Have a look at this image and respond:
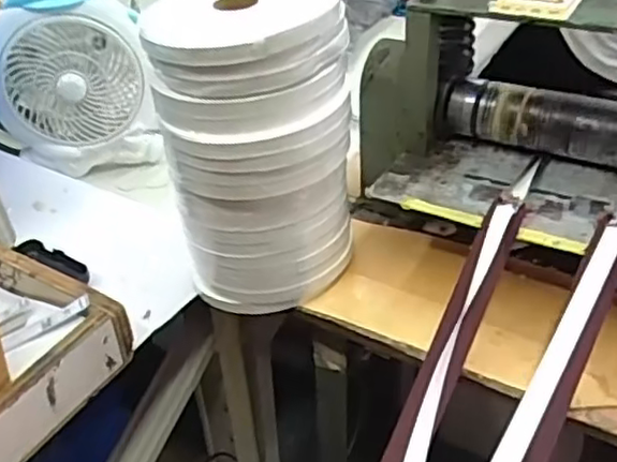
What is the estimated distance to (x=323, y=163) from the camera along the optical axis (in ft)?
1.989

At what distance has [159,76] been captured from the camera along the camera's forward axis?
0.569 meters

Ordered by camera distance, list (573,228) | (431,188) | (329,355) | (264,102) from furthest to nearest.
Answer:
(329,355) → (431,188) → (573,228) → (264,102)

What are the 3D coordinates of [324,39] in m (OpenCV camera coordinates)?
(0.012, -0.150, 0.553)

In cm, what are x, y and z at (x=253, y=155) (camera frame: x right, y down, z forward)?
(-4.4, -6.0, 56.2)

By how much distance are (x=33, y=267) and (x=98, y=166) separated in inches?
15.38

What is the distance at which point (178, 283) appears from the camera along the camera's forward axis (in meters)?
0.749

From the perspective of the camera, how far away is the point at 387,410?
1511mm

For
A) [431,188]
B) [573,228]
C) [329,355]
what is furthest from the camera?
[329,355]

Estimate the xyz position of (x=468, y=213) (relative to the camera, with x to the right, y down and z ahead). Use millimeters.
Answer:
(143, -15, 644)

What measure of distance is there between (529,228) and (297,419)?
3.406 feet

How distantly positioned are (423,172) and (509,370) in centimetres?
20.6

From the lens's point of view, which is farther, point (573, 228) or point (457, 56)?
point (457, 56)

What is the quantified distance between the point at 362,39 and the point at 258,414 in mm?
736

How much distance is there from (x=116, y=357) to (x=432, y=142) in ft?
1.232

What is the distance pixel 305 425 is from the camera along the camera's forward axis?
1538 millimetres

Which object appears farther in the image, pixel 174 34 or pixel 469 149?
pixel 469 149

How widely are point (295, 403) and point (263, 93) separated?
1135mm

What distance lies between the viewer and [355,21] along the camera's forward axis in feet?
4.532

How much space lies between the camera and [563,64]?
4.989 feet

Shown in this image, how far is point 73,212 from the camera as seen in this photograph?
2.841 feet

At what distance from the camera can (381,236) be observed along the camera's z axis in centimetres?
77.8
